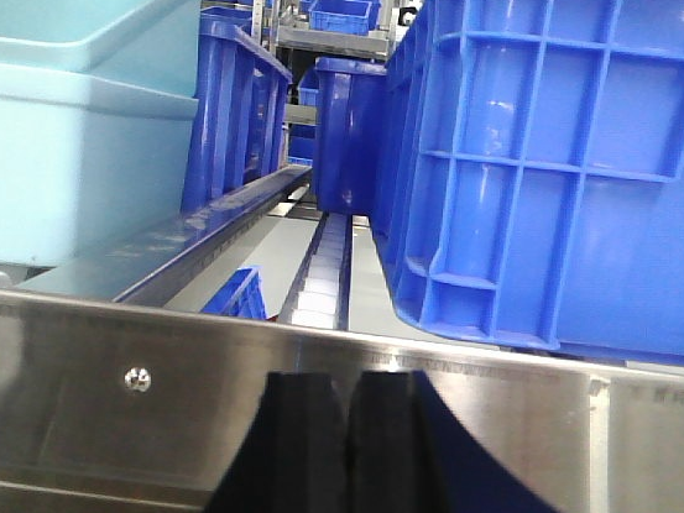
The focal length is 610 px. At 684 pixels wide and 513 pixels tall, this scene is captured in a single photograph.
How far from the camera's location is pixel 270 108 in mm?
846

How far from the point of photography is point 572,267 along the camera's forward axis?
0.281 m

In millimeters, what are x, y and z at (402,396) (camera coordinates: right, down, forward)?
(10, 23, 100)

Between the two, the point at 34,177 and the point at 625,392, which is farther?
the point at 34,177

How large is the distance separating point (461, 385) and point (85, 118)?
233mm

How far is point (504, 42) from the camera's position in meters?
0.257

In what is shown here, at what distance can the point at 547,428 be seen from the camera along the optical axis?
8.78 inches

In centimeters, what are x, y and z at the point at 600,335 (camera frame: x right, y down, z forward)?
(12.1, 3.7, 29.0)

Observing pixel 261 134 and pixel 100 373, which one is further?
pixel 261 134

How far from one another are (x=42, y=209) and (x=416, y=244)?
196mm

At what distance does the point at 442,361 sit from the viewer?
0.729 feet

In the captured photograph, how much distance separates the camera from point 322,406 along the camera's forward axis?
95 millimetres

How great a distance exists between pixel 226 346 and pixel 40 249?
0.163 m

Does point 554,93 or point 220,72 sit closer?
point 554,93

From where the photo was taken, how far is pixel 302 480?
80mm

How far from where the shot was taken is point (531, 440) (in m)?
0.223

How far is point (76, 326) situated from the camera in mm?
219

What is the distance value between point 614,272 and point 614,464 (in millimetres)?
94

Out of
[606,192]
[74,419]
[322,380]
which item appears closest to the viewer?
[322,380]

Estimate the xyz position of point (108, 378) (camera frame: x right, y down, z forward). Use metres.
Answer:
(-0.083, 0.044, 0.220)

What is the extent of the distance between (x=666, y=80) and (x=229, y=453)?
9.06 inches

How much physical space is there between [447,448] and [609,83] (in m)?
0.223

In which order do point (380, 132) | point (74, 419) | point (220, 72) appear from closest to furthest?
point (74, 419) → point (220, 72) → point (380, 132)
